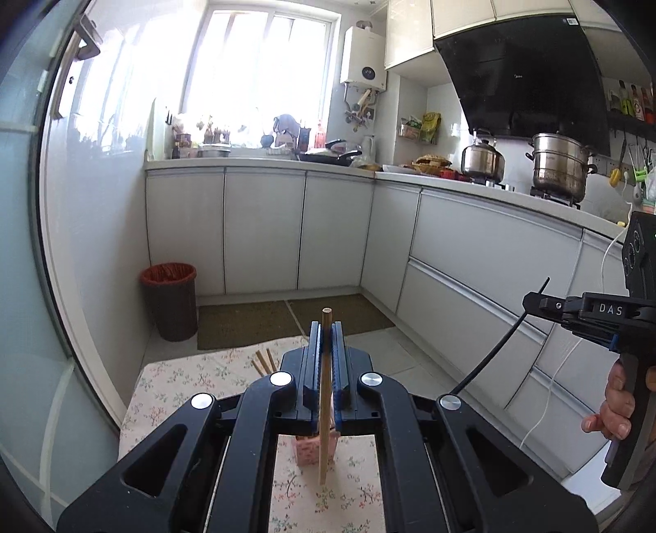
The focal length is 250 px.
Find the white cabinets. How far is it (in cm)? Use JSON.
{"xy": [263, 230], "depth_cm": 120.8}
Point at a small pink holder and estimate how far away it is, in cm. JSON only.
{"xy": [306, 450], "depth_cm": 32.1}
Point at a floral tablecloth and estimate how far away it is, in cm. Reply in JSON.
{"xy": [185, 386], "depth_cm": 46.2}
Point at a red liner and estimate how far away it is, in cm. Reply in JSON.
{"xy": [169, 274], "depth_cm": 101.3}
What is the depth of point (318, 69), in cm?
153.6
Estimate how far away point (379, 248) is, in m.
1.345
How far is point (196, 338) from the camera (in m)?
0.998
